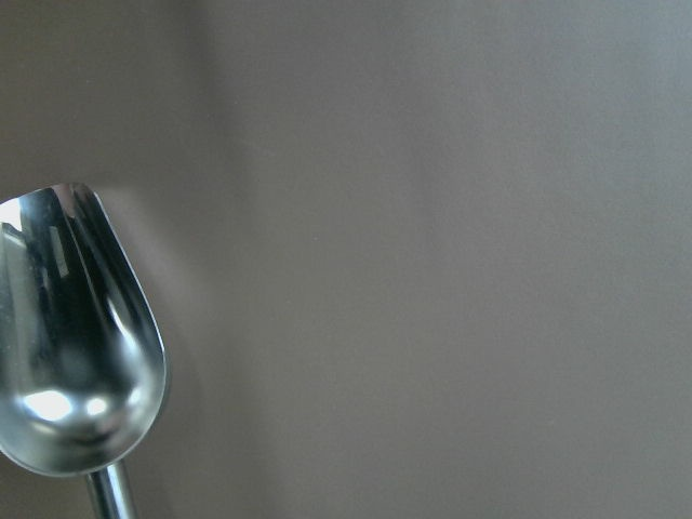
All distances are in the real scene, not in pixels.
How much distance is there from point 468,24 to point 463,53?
1.5 centimetres

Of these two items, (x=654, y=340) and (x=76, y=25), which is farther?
(x=654, y=340)

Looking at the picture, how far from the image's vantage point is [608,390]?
29.7cm

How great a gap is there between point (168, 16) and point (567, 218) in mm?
244

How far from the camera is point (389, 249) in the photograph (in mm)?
282

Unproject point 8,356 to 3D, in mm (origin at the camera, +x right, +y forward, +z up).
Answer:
(-170, 250, -49)

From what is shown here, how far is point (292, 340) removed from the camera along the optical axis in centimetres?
28.6

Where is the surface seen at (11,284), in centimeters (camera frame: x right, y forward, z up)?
(-17.1, 25.3, -1.4)

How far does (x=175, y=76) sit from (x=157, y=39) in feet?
0.07

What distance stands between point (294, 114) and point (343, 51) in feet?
0.14

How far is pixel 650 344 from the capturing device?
29.5cm

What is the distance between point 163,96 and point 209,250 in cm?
8.5

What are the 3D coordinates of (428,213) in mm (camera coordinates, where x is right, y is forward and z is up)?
(46, 280, 25)

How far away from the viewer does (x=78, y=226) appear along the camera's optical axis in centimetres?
25.8

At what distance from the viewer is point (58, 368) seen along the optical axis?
25.2cm

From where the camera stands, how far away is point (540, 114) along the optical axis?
276 mm

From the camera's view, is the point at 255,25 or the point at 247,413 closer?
the point at 255,25

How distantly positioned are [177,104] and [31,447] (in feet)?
0.61

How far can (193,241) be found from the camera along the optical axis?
277 millimetres

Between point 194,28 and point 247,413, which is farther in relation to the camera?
point 247,413

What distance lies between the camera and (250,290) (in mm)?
281
